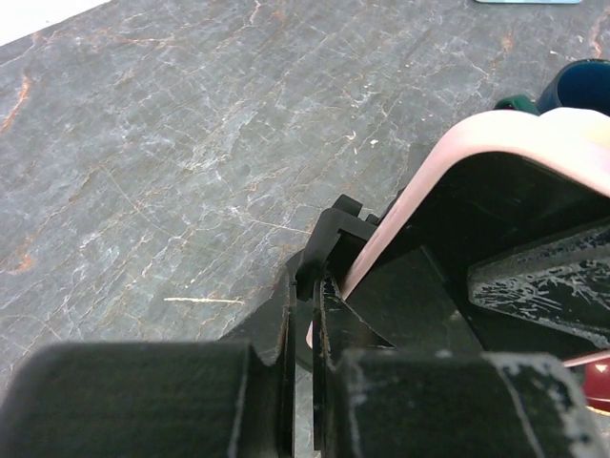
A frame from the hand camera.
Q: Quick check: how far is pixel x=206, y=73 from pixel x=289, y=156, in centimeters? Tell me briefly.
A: As the crow flies, pixel x=206, y=73 to pixel x=289, y=156 is 14.3cm.
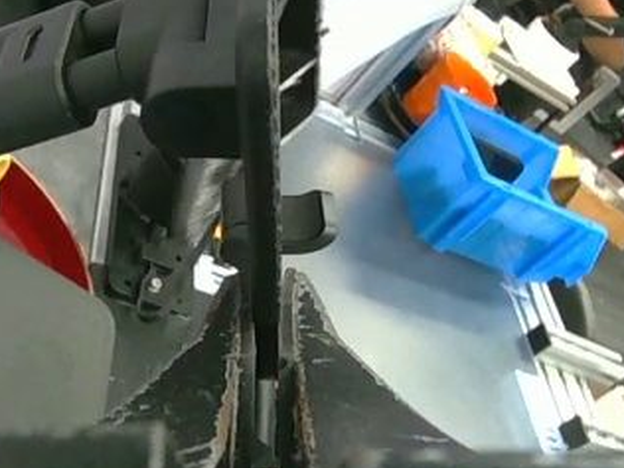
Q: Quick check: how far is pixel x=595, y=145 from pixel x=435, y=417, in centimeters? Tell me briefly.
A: As the crow flies, pixel x=595, y=145 to pixel x=435, y=417 is 364.6cm.
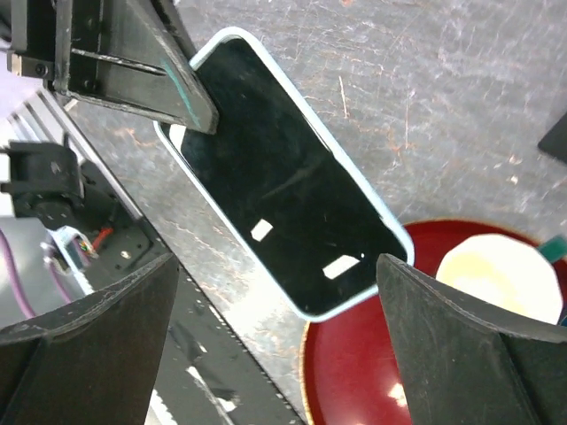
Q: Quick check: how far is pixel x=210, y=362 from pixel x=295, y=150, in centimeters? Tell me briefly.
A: As the crow flies, pixel x=210, y=362 to pixel x=295, y=150 is 32.4cm.
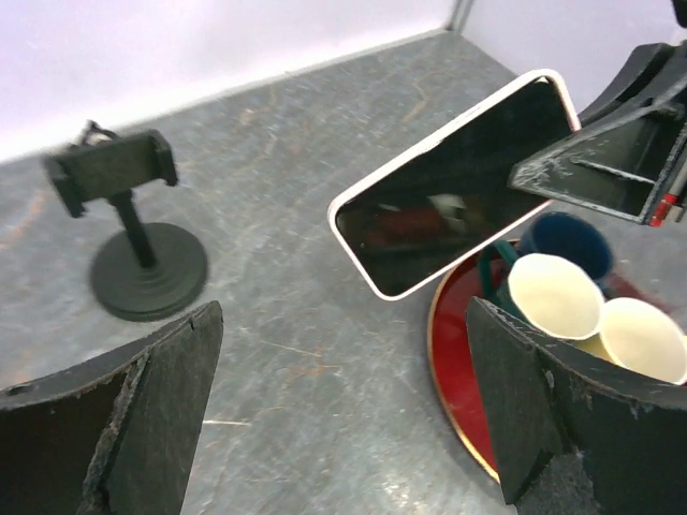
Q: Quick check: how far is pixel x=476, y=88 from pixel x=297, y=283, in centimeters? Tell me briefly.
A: As the crow flies, pixel x=476, y=88 to pixel x=297, y=283 is 49.7cm.
